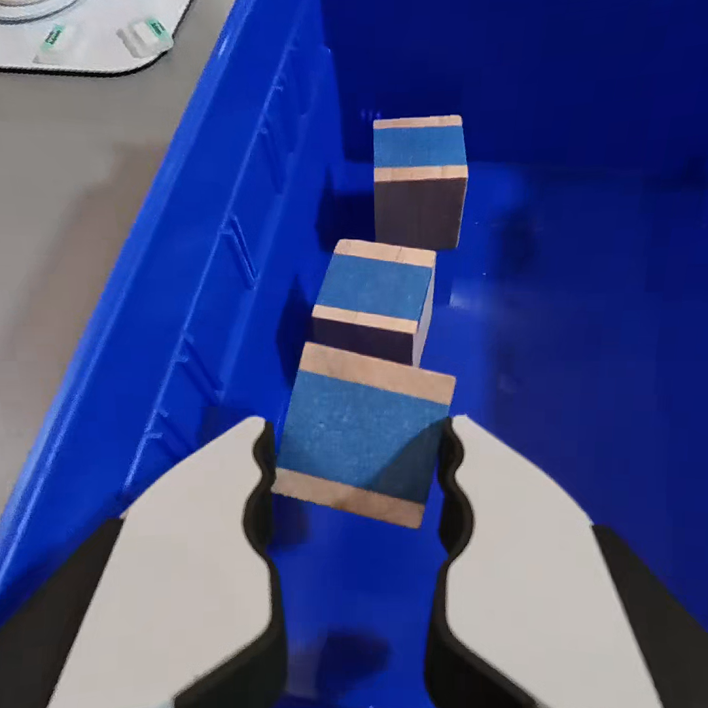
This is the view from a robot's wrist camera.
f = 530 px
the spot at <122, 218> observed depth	29 cm
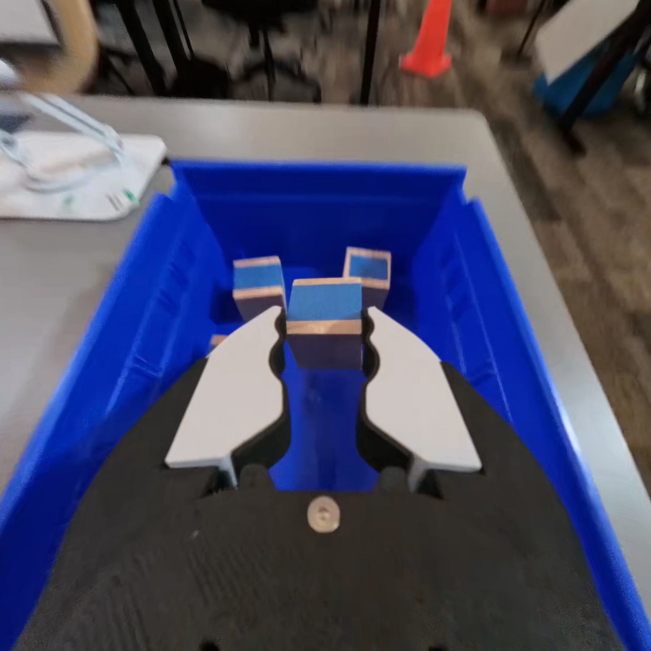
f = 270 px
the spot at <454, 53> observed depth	232 cm
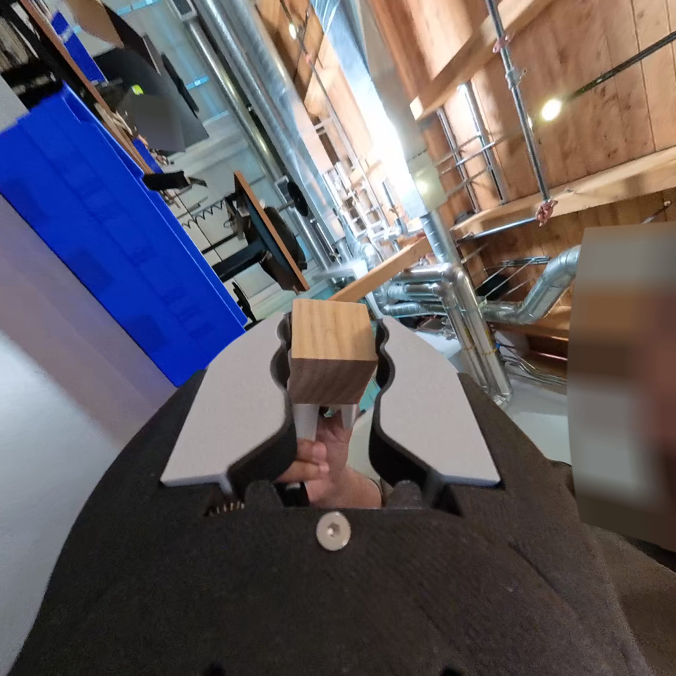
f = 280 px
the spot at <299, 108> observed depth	422 cm
